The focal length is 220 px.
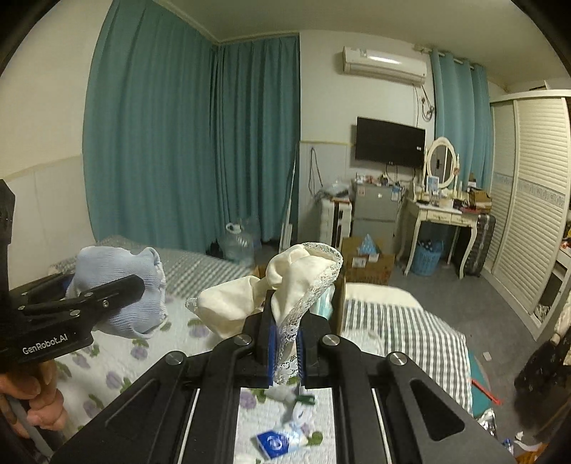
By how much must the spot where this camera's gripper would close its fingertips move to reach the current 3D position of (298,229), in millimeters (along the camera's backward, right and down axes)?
(-2248, 135, -139)

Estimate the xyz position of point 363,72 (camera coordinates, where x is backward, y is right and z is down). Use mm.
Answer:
(-1586, 764, -1628)

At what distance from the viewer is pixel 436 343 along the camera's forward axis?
38.1 centimetres

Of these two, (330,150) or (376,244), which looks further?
(330,150)

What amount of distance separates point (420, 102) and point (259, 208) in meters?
2.140

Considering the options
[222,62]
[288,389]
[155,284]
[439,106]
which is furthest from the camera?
[222,62]

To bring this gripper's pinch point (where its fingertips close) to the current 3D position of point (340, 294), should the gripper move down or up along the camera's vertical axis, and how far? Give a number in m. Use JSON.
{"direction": "down", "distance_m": 0.094}

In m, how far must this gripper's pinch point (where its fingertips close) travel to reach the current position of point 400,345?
0.433

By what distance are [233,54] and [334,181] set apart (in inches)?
72.83

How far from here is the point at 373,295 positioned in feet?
2.220

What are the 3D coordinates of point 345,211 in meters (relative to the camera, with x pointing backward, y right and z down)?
(-1.798, 0.506, -0.236)

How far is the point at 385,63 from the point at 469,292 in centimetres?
232.9

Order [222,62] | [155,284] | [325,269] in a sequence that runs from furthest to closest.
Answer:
[222,62] > [155,284] > [325,269]

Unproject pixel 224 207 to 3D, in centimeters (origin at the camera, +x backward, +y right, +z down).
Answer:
(-240.6, -69.2, -35.7)

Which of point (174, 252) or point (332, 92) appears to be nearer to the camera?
point (174, 252)

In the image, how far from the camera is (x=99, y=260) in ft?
0.397

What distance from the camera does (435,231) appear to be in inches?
77.17

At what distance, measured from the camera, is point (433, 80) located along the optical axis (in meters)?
1.468

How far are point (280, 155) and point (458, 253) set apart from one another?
223.0 centimetres

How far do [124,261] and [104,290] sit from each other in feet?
0.110

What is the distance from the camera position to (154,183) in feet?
4.434

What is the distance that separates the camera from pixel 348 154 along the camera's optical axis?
1990 millimetres

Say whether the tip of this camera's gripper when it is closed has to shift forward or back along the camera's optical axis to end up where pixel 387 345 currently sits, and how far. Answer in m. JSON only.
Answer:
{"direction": "forward", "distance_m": 0.290}

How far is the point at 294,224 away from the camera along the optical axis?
2366 millimetres

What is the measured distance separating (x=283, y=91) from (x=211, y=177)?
46.49 inches

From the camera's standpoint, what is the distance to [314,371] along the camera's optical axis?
0.220 ft

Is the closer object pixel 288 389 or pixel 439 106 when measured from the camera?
pixel 288 389
